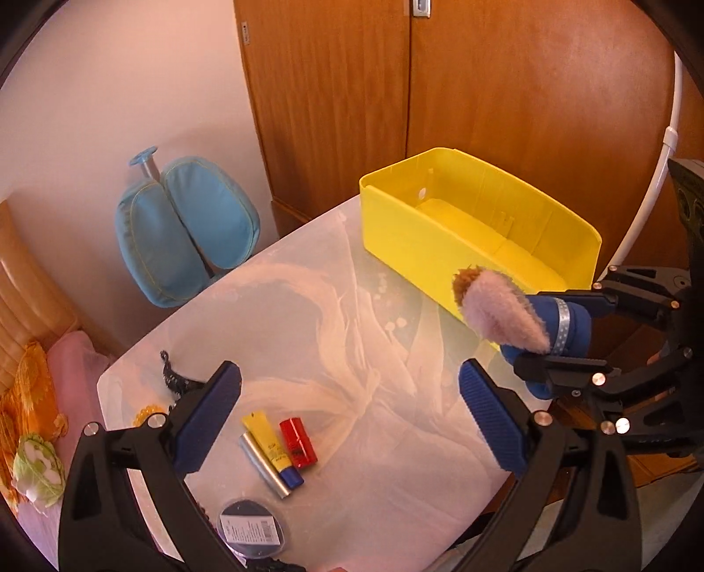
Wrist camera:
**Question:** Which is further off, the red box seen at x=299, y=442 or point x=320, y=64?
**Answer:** Point x=320, y=64

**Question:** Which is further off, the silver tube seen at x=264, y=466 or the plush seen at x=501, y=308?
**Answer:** The silver tube

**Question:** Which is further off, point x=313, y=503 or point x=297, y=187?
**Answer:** Point x=297, y=187

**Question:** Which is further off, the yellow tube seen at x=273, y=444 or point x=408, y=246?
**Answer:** Point x=408, y=246

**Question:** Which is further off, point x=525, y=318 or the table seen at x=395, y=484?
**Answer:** The table seen at x=395, y=484

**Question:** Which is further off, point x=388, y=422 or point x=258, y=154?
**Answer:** Point x=258, y=154

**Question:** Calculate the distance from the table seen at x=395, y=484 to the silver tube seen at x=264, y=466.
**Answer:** Around 139mm

